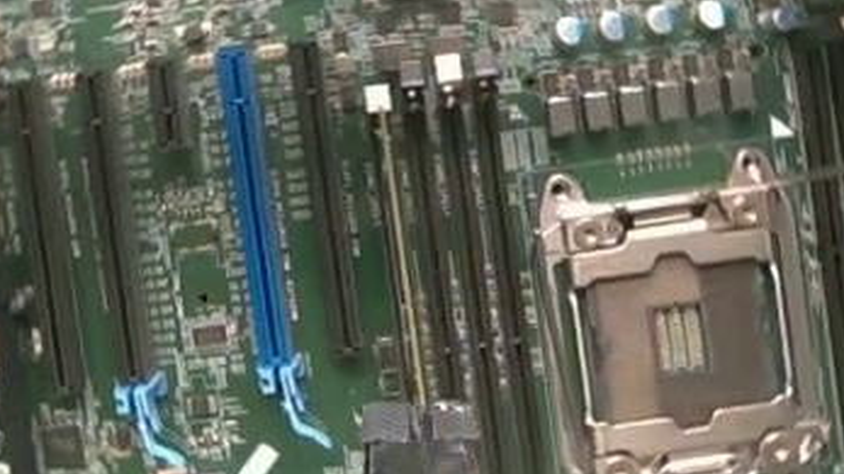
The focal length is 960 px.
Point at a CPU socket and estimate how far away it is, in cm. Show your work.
Position in the image: (672, 302)
Edge pixels: (548, 352), (808, 318)
Apparent span = sqrt((808 - 548)**2 + (352 - 318)**2) = 262 px
Real span ~ 7.7 cm
Distance from the camera = focal length * real span / apparent span = 960 * 7.7 / 262 = 28.2 cm
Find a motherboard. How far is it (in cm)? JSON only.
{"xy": [587, 156], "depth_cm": 27.9}
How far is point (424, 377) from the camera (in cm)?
27.6
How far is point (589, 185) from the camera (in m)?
0.279
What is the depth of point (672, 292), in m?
0.276
